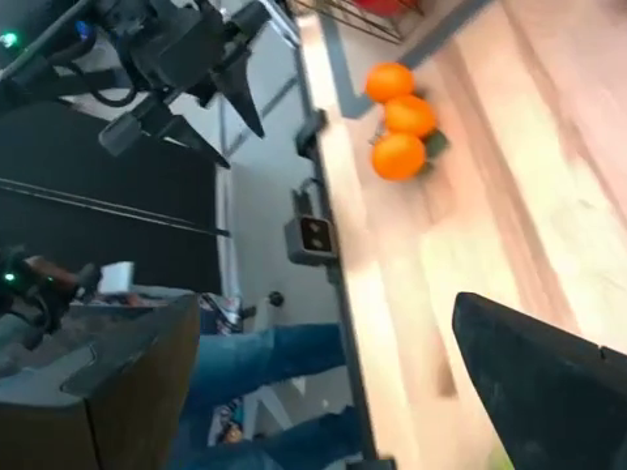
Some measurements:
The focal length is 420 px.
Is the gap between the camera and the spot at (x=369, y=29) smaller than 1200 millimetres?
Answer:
Yes
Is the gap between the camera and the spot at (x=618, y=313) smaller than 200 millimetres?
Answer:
No
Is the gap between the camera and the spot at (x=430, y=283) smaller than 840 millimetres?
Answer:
Yes
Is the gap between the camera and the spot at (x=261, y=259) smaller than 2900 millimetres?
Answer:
Yes
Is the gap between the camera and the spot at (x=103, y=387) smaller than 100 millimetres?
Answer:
Yes
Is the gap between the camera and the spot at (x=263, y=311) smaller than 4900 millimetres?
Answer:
Yes
